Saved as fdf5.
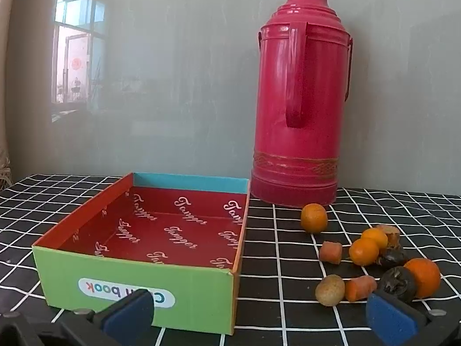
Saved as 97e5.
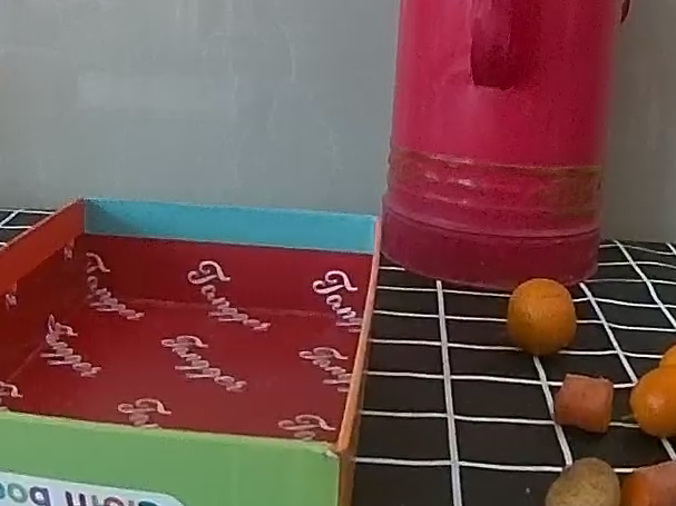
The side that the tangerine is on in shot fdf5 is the right.
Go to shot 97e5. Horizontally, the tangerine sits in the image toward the right.
